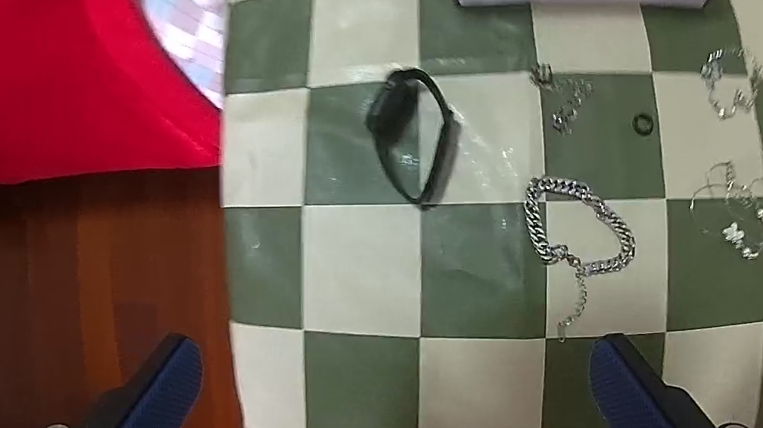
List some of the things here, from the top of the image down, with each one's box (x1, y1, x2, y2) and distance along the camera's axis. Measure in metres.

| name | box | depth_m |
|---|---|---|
| silver necklace | [700, 47, 761, 119] | 0.248 |
| silver necklace | [531, 63, 593, 135] | 0.269 |
| black smartwatch | [365, 68, 458, 208] | 0.273 |
| silver necklace | [524, 177, 636, 340] | 0.262 |

